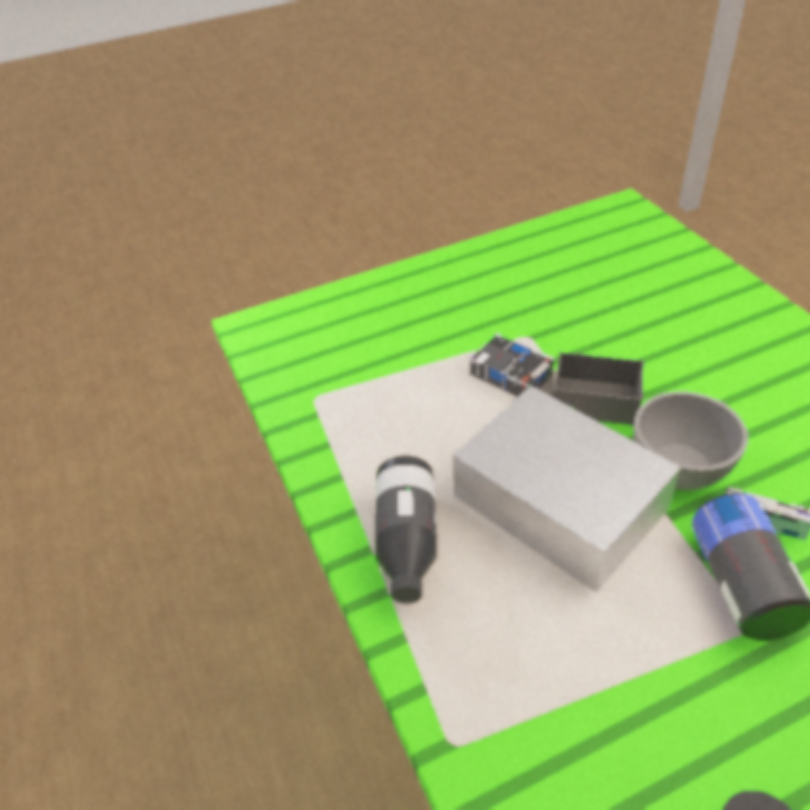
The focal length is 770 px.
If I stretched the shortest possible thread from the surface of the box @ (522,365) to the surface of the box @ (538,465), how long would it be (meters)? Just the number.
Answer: 0.04
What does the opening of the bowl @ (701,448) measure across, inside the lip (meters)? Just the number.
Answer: 0.10
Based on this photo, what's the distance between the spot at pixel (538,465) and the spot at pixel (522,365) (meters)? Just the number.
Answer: 0.20
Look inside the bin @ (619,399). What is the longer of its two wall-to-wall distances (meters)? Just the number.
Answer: 0.09
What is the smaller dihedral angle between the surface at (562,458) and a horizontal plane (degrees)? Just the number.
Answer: 0
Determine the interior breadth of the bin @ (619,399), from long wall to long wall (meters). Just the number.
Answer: 0.06
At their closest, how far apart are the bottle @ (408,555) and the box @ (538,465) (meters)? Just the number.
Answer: 0.02
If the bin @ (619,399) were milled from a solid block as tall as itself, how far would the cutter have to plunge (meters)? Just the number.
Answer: 0.04
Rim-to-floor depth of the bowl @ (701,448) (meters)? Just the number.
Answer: 0.06
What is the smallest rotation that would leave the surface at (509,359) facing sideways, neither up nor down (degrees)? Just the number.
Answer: 90
